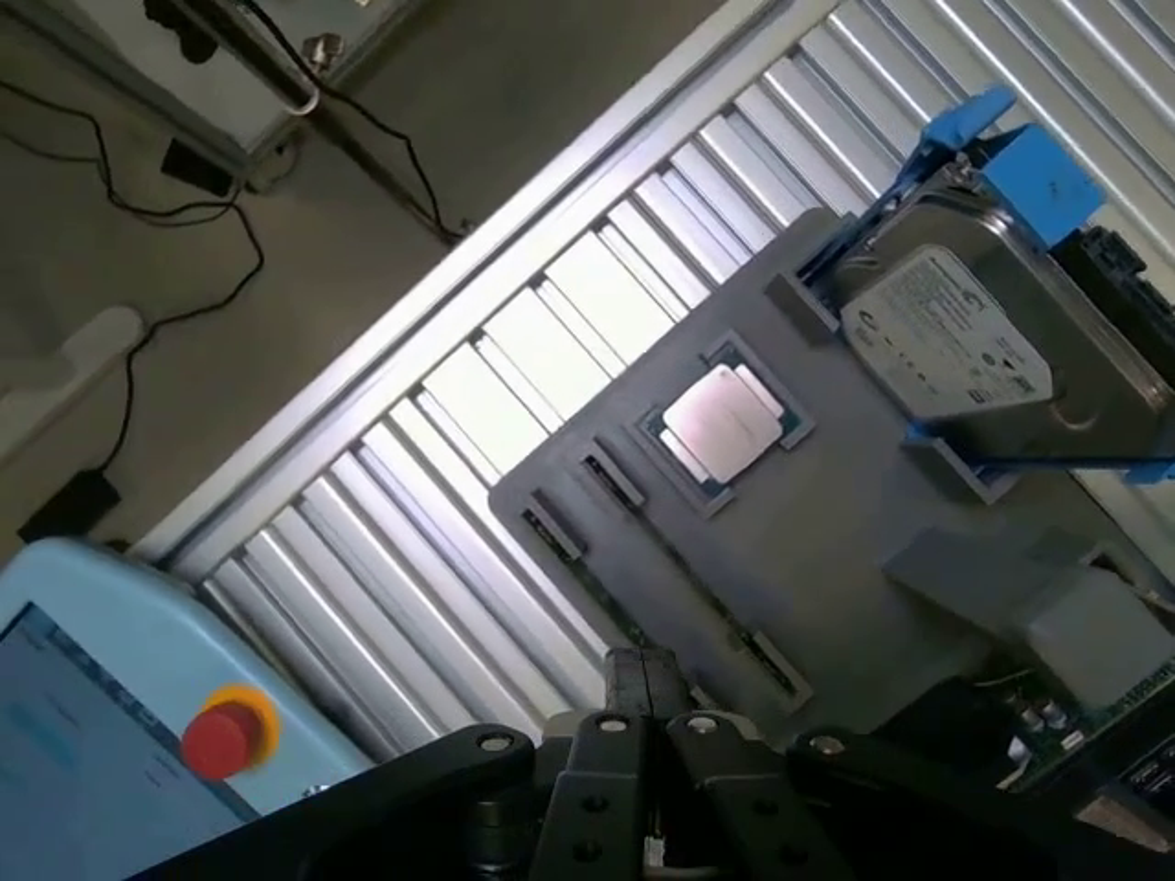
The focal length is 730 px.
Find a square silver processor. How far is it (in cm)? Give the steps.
Position in the image: (724, 423)
Edge pixels: (681, 461), (764, 386)
Apparent span = √((764 - 681)² + (461 - 386)²) = 112 px
True span ≈ 4.9 cm
Distance from the camera = focal length × true span / apparent span = 730 × 4.9 / 112 = 31.9 cm
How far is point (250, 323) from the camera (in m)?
1.249
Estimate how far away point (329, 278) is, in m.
1.234
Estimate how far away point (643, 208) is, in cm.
34.3
